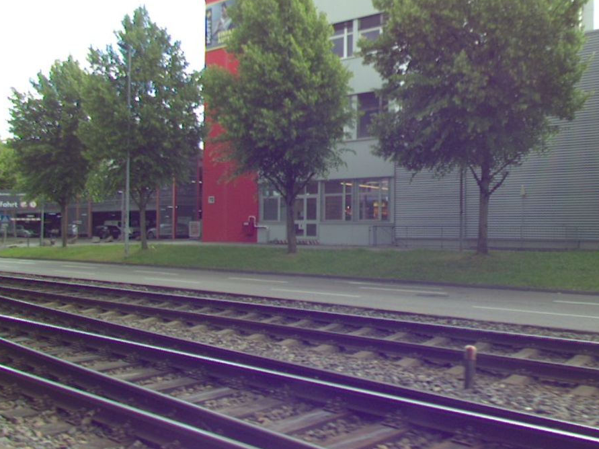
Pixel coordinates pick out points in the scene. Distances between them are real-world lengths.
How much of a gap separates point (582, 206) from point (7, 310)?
23.4 m

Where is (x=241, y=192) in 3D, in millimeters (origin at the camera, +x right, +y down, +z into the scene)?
(-3541, -1949, 42398)

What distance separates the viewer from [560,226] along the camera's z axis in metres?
28.4

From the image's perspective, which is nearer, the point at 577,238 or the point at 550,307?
the point at 550,307

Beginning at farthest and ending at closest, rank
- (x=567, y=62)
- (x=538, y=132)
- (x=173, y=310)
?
(x=538, y=132)
(x=567, y=62)
(x=173, y=310)

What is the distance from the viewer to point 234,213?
4285cm

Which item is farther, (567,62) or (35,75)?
(35,75)

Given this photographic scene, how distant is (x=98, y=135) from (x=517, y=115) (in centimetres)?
2257

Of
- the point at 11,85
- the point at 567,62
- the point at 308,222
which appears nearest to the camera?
the point at 567,62

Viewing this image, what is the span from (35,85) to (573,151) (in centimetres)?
3251

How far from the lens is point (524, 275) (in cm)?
2058

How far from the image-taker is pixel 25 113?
41.9 metres

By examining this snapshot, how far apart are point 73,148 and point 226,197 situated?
9714mm

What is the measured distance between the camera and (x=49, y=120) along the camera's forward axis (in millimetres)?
41560

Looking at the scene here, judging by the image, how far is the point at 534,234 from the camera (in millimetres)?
29129

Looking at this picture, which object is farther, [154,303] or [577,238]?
[577,238]

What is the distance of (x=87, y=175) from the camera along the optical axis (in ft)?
141

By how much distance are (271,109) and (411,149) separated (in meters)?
6.85

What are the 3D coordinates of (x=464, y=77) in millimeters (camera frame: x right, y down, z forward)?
(5508, -4748, 21893)

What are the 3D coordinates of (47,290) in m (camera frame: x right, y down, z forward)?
(-5.93, 1.51, 16.39)

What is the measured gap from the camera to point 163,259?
1379 inches

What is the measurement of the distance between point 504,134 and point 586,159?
7472mm

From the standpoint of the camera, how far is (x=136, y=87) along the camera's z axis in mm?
36090
